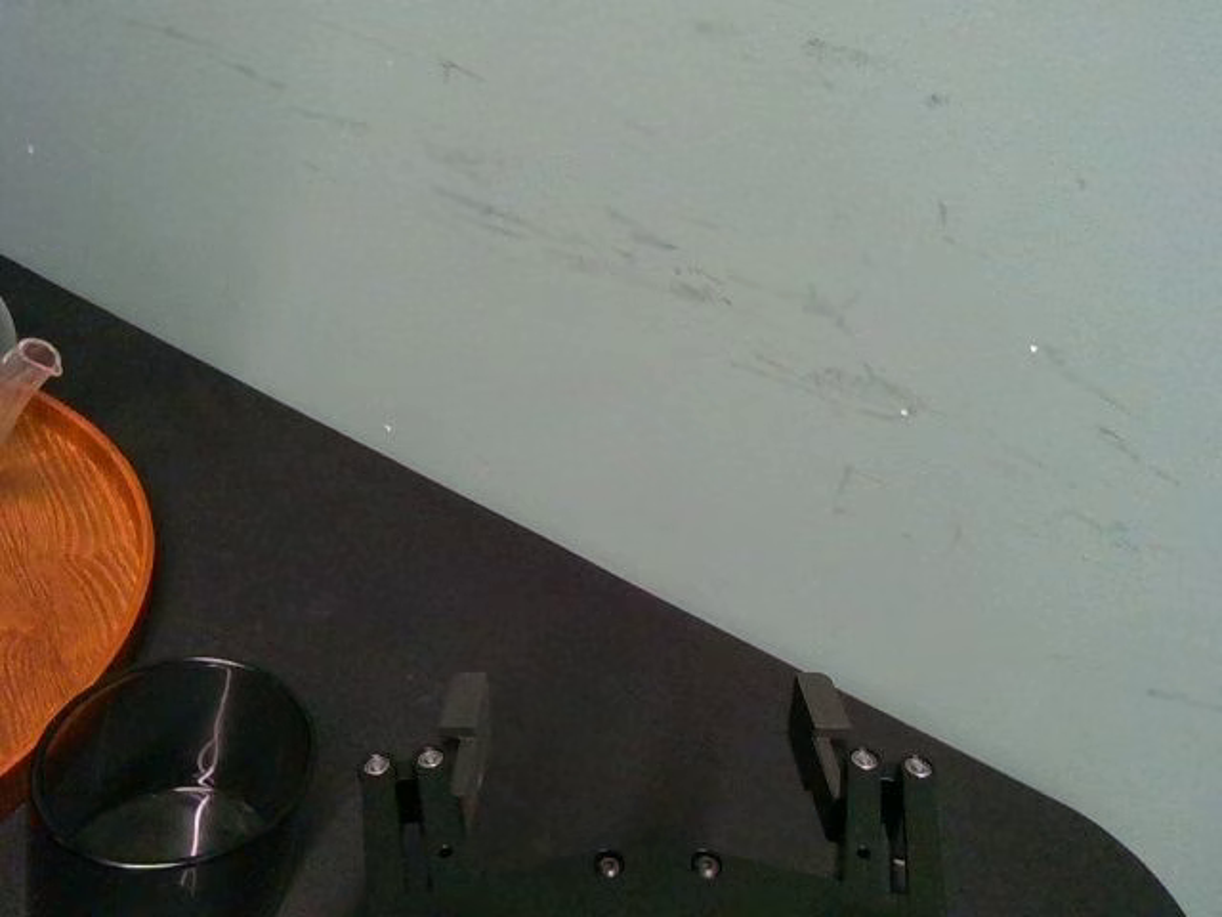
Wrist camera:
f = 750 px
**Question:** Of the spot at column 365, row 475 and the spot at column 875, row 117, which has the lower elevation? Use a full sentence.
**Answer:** Of the spot at column 365, row 475 and the spot at column 875, row 117, the spot at column 365, row 475 is lower.

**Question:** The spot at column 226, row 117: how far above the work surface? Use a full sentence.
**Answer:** Measured up from the work surface, the spot at column 226, row 117 is at 0.149 metres.

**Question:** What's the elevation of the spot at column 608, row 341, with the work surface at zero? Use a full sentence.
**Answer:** Relative to the work surface, the height of the spot at column 608, row 341 is 0.123 metres.

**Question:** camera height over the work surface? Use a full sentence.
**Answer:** The lens's height over the work surface is 0.239 metres.

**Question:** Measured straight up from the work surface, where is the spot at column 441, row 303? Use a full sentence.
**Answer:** Relative to the work surface, the height of the spot at column 441, row 303 is 0.102 metres.

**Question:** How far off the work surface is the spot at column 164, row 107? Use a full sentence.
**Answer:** Relative to the work surface, the height of the spot at column 164, row 107 is 0.139 metres.

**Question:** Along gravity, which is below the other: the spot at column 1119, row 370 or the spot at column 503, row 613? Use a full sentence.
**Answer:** The one that's lower is the spot at column 503, row 613.

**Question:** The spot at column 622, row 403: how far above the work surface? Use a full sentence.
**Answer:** Relative to the work surface, the height of the spot at column 622, row 403 is 0.094 metres.

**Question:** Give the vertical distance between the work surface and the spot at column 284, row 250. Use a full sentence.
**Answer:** Relative to the work surface, the height of the spot at column 284, row 250 is 0.089 metres.

